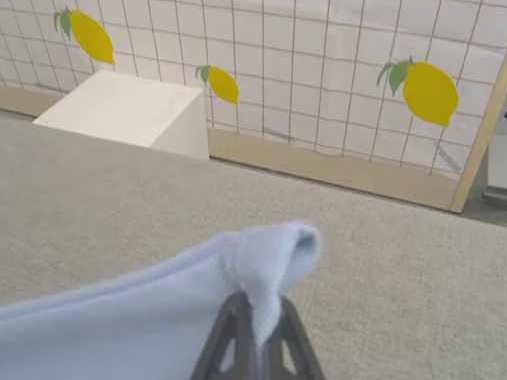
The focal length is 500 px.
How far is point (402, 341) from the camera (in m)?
0.236
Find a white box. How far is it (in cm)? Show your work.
Location: (124, 109)
Endpoints: (66, 95), (205, 125)
Apparent size = √((205 − 66)² + (125 − 95)²) = 142 px
Real size ≈ 24.7 cm
Distance from the camera = focal length × real size / apparent size = 500 × 24.7 / 142 = 87.0 cm
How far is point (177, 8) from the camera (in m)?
0.775
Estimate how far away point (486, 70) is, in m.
0.660
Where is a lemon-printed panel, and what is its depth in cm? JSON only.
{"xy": [301, 26], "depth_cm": 71.8}
